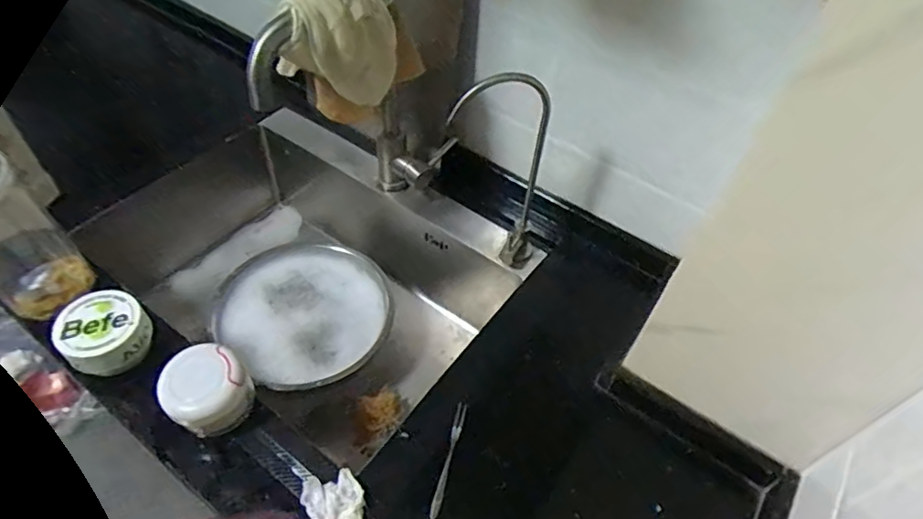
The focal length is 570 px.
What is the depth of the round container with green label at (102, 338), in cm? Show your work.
Edges: (50, 333), (153, 333)
True size ≈ 11.6 cm
Apparent size = 153 - 50 = 103 px
Distance = focal length * true size / apparent size = 570 * 11.6 / 103 = 64.2 cm
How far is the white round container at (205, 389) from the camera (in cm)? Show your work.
Edges: (155, 389), (255, 389)
True size ≈ 10.9 cm
Apparent size = 255 - 155 = 100 px
Distance = focal length * true size / apparent size = 570 * 10.9 / 100 = 62.1 cm
